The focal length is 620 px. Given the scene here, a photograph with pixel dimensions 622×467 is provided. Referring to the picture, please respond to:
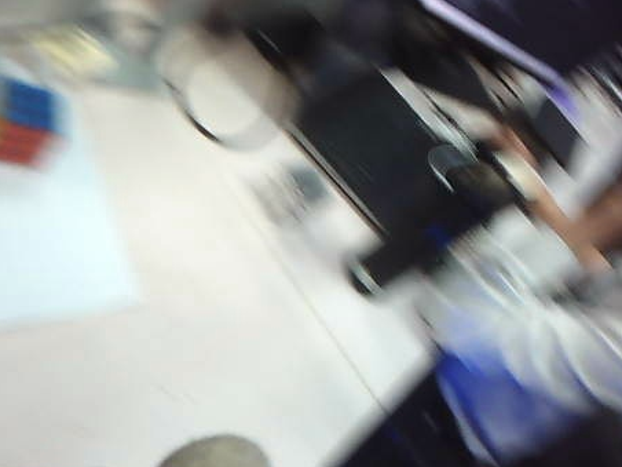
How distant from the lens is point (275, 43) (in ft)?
3.35

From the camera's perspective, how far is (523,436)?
3.140 feet

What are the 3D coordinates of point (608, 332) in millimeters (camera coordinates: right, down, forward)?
(356, 118, 779)

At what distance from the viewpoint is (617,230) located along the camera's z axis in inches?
32.89

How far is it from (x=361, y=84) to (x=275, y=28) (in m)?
0.20

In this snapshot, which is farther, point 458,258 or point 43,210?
point 458,258

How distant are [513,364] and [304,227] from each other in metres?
0.32

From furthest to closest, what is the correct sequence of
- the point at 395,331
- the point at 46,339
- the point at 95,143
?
1. the point at 395,331
2. the point at 95,143
3. the point at 46,339

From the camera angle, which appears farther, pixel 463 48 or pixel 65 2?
pixel 463 48

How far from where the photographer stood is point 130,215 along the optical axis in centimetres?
64.9

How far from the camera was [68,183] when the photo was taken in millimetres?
620

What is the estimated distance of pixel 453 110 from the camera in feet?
4.58

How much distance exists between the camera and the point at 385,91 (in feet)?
3.92

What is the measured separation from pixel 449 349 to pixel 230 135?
418 mm

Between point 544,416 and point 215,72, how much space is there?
682mm

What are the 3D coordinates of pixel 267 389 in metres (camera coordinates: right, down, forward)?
(-0.045, 0.161, 0.648)

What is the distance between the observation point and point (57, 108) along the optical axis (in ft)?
1.93

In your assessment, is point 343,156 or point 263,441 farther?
point 343,156

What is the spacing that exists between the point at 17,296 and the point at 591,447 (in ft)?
1.45

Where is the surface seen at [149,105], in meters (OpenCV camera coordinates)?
(-0.201, -0.159, 0.761)

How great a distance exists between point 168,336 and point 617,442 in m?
0.41

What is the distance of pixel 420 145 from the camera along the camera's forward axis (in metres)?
1.18

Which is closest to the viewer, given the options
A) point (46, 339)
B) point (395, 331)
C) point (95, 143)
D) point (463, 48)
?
point (46, 339)
